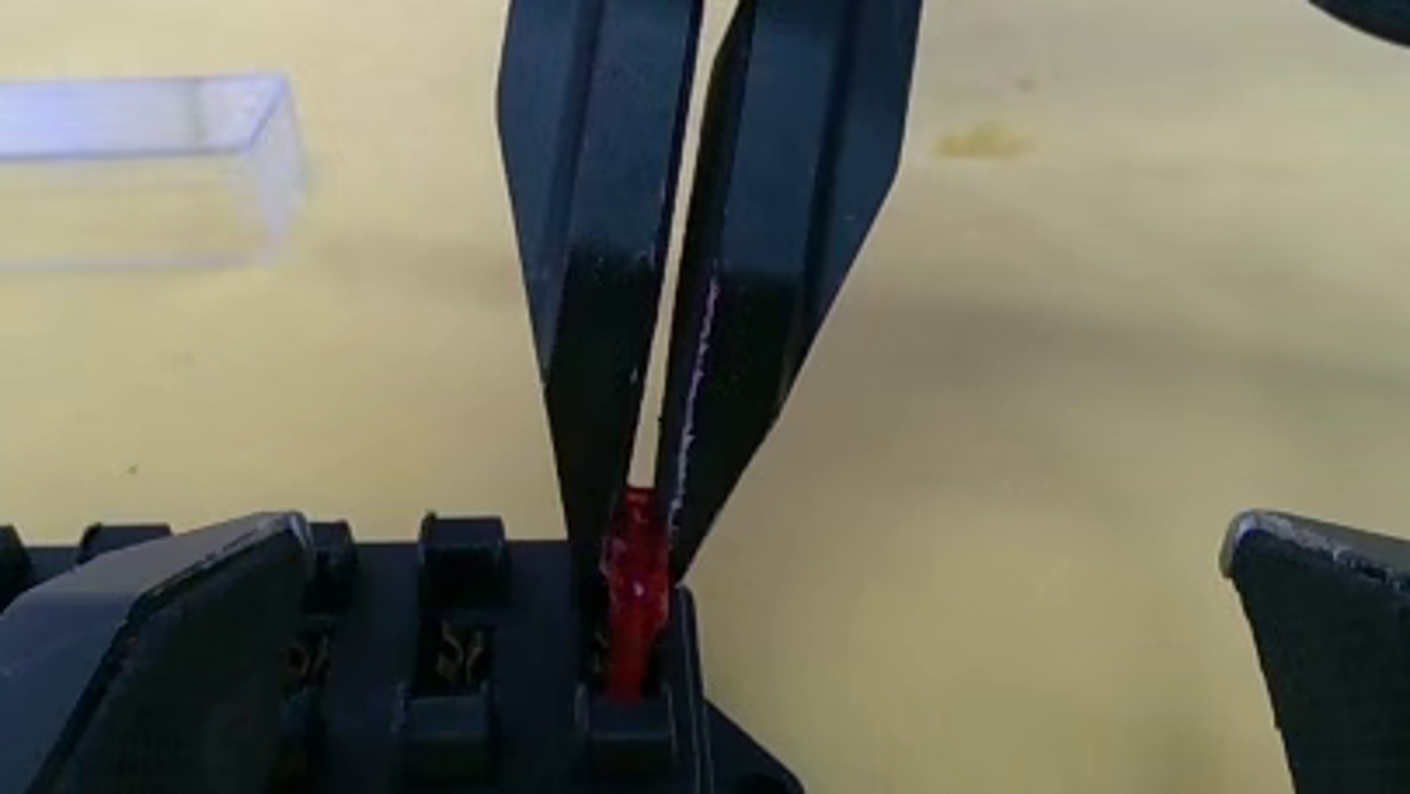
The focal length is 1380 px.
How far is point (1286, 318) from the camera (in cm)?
21.9
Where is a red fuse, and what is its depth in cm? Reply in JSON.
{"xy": [635, 555], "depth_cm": 12.0}
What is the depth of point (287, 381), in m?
0.22
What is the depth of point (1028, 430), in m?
0.20
